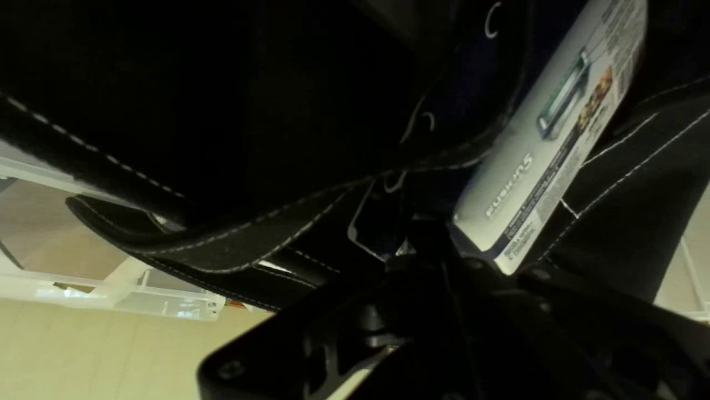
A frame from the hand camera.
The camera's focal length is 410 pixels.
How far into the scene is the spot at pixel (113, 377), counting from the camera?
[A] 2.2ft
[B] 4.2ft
B
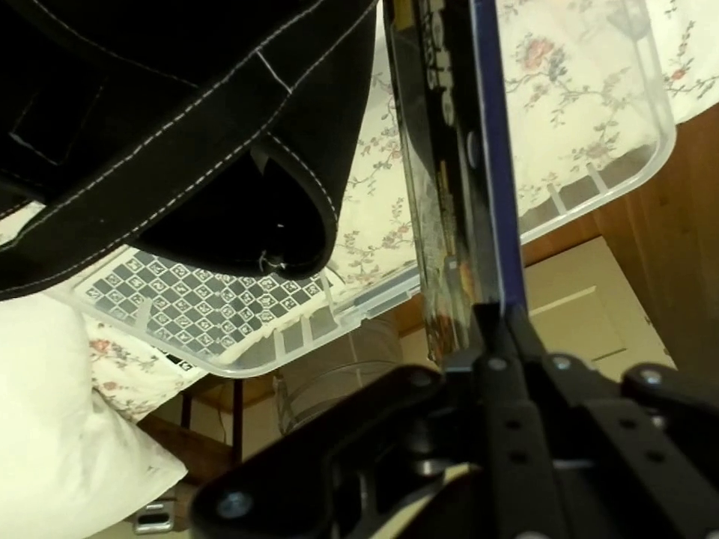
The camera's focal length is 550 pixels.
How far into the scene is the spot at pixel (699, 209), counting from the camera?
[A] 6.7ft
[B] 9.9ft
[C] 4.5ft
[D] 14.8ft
A
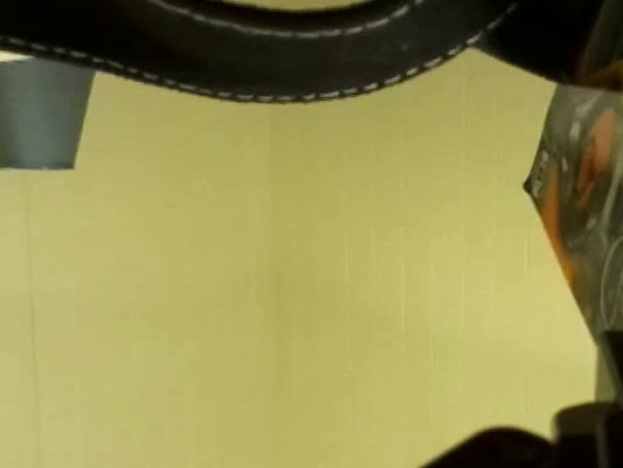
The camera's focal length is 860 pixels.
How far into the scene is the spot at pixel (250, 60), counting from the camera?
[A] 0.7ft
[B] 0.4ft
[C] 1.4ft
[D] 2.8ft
A
